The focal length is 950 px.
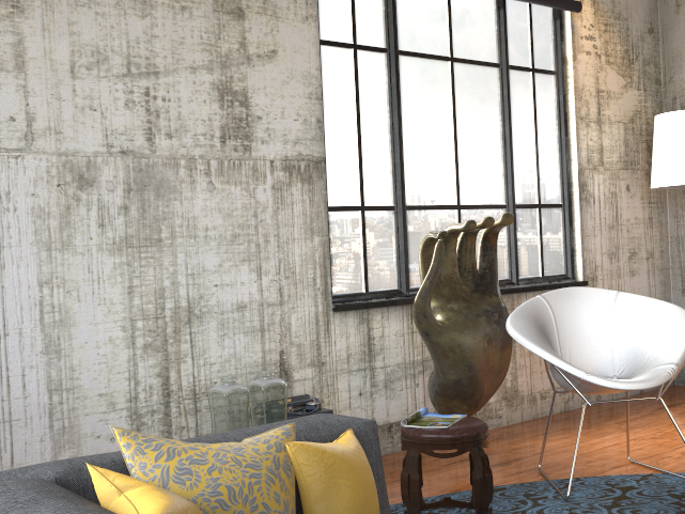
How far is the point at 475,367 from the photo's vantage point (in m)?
5.60

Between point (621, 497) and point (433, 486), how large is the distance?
39.3 inches

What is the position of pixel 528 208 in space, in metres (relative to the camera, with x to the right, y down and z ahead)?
(1.40, -0.36, 7.12)

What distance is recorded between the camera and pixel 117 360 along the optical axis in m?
4.86

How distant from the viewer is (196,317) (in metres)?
5.16

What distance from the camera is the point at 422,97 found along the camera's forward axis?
6.44 metres

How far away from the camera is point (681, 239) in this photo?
26.4 ft

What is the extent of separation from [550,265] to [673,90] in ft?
6.83

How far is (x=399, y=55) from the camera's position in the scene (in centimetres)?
631

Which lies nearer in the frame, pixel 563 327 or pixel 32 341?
pixel 32 341

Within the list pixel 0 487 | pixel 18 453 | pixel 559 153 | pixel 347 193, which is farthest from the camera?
pixel 559 153

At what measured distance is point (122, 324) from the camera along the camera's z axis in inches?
192

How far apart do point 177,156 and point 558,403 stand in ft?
11.9

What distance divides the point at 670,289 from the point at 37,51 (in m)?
5.70

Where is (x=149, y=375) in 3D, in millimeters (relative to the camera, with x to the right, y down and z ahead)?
(-1010, 620, 4974)

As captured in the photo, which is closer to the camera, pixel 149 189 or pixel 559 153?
pixel 149 189

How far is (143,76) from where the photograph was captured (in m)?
4.99

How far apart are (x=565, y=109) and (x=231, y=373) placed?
3.63 meters

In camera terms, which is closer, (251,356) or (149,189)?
(149,189)

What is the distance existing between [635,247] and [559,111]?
136 centimetres

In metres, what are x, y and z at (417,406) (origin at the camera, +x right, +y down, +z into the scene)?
(0.49, 0.98, 6.19)

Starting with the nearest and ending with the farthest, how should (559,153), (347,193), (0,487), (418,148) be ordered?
(0,487), (347,193), (418,148), (559,153)

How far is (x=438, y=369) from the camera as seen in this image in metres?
5.61
